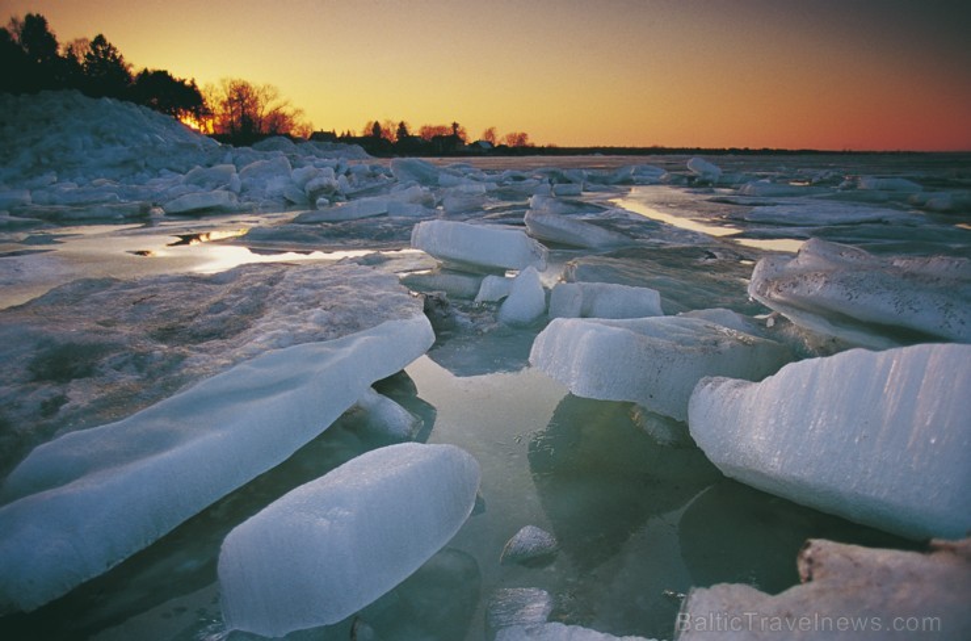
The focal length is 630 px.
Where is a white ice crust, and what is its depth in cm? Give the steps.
Location: (345, 537)
Edge pixels: (222, 606), (476, 464)
Size in the image = sqrt((476 - 222)**2 + (606 - 464)**2) = 291 px
Physical size ~ 70.0 cm
Depth = focal length * physical size / size in the image = 630 * 70.0 / 291 = 151.5 cm
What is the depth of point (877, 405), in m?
1.555
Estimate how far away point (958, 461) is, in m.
1.433
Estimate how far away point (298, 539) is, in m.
1.469
